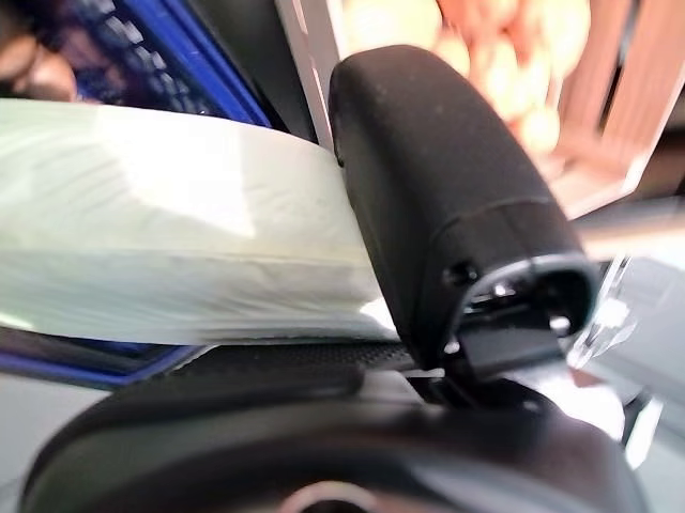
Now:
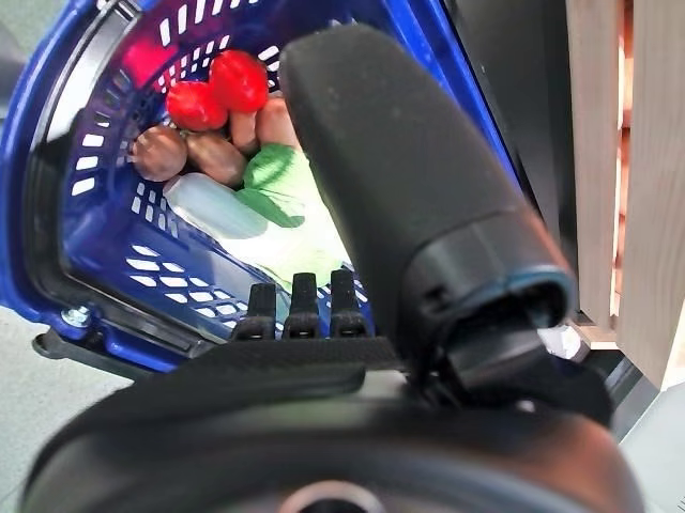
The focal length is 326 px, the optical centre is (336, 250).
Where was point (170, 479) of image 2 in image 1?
on the gripper
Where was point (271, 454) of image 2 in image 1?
on the gripper
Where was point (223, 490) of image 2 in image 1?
on the gripper
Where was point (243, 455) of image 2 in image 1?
on the gripper
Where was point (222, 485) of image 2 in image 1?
on the gripper
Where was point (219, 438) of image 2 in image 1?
on the gripper
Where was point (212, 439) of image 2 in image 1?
on the gripper
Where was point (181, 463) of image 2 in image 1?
on the gripper
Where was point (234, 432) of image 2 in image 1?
on the gripper
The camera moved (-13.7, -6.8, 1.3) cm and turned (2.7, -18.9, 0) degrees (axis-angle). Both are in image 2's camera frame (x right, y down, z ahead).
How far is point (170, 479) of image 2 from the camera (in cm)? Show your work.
In image 1: it moves with the camera, so can't triangulate
Depth by eye ~ 4.7 cm
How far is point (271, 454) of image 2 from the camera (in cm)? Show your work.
In image 1: it moves with the camera, so can't triangulate
Depth by eye ~ 4.9 cm
